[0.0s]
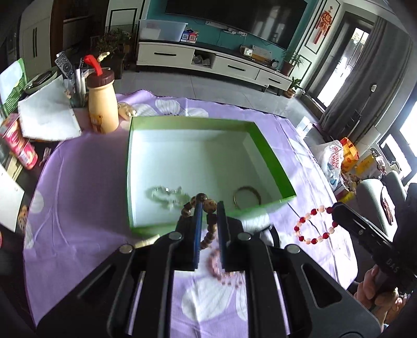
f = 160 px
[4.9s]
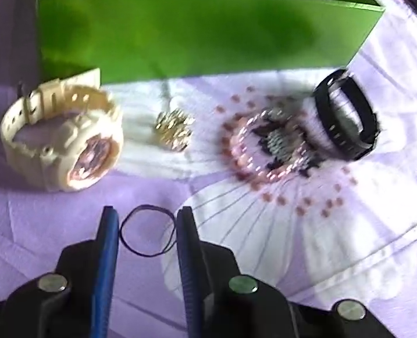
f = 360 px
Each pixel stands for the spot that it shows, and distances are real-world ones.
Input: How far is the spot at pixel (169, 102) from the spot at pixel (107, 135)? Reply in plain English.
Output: That's roughly 7 centimetres.
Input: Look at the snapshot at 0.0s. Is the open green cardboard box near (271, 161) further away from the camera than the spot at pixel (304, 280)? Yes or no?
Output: Yes
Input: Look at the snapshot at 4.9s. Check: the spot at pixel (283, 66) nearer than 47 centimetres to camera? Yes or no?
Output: Yes
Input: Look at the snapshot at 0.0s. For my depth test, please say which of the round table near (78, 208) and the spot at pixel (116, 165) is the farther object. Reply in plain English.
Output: Looks like the spot at pixel (116, 165).
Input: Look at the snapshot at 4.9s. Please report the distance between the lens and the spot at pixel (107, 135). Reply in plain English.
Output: Its depth is about 16 centimetres.
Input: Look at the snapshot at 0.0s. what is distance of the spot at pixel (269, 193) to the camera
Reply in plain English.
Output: I'd estimate 33 centimetres.
